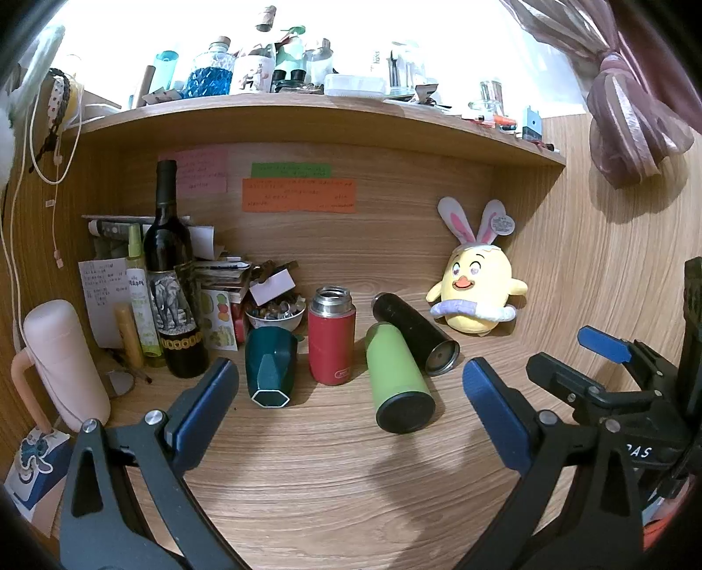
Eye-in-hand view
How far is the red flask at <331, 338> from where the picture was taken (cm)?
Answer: Its depth is about 32.7 cm.
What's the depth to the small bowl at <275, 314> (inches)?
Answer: It's 16.9 in away.
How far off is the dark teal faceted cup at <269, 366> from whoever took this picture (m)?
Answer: 0.300 m, roughly.
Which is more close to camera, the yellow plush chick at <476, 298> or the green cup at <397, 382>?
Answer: The green cup, I think.
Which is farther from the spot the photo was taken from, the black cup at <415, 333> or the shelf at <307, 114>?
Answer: It would be the black cup.
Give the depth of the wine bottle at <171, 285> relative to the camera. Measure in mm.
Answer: The camera is 281 mm from the wine bottle at <171, 285>.
